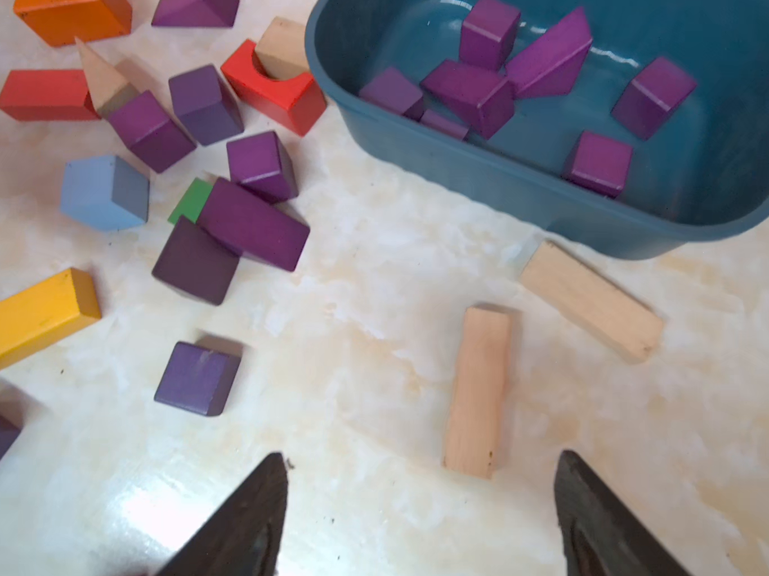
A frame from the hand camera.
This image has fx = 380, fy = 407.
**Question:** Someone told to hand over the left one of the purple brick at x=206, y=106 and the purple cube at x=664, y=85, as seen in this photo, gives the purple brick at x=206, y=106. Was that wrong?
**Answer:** No.

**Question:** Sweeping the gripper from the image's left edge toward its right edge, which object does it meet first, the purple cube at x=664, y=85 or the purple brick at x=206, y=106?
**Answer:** The purple brick.

